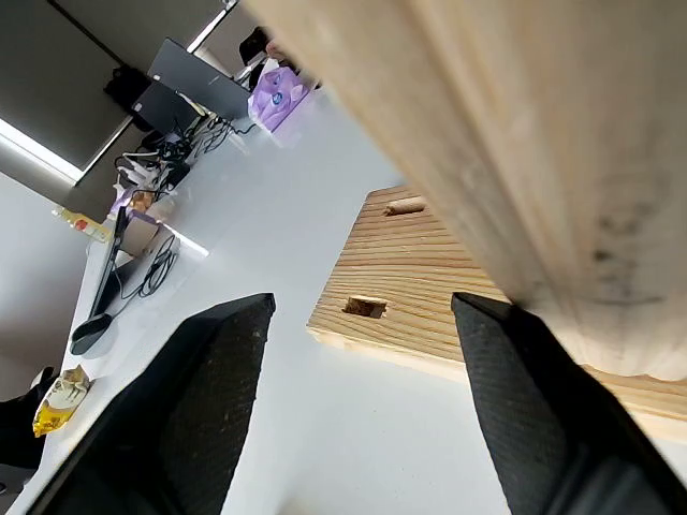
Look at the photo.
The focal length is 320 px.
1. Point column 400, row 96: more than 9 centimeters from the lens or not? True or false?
False.
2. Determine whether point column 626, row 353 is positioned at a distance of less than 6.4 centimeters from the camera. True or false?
False.
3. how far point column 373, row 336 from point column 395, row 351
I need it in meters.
0.018 meters.
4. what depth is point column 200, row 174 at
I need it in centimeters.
88.5 centimeters.
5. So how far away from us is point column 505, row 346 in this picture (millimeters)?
66 millimeters.
